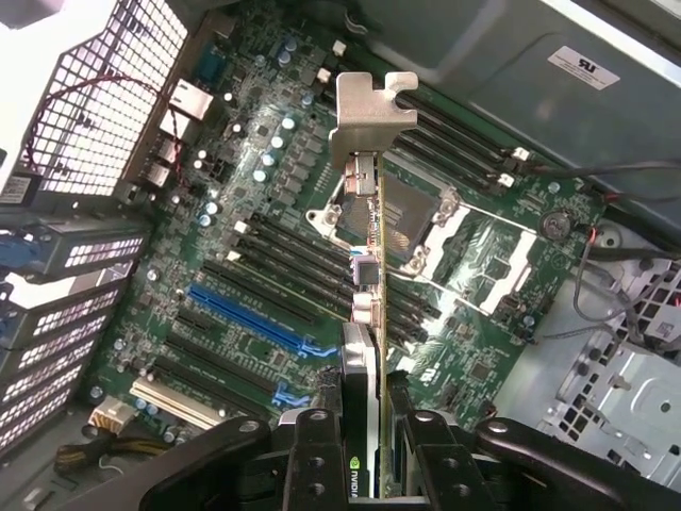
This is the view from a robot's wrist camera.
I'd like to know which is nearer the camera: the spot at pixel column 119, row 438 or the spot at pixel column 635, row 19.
the spot at pixel column 635, row 19
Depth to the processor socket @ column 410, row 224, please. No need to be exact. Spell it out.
thirty centimetres
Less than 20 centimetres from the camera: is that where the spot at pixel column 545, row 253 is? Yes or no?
no
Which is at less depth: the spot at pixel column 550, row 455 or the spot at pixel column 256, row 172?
the spot at pixel column 550, row 455
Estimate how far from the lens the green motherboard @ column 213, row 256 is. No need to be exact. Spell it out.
thirty centimetres
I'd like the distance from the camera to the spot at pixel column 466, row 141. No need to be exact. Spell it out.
thirty centimetres
